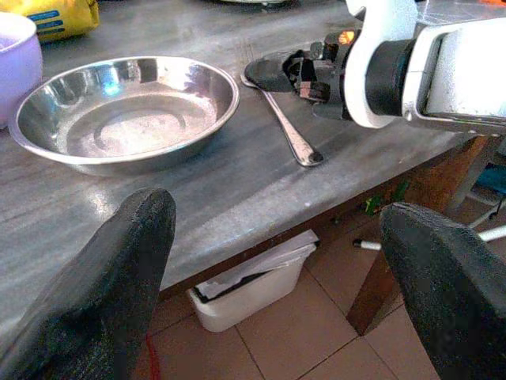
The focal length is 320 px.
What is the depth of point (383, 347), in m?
0.823
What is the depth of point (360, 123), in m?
0.220
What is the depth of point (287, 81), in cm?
26.0
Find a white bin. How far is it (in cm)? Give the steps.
Position in the image: (248, 282)
Edge pixels: (197, 314), (305, 260)
Size in the image = √((305 − 197)² + (314 − 260)²) = 121 px
Actual size ≈ 28.7 cm
Distance from the camera = focal length × actual size / size in the image = 320 × 28.7 / 121 = 75.9 cm
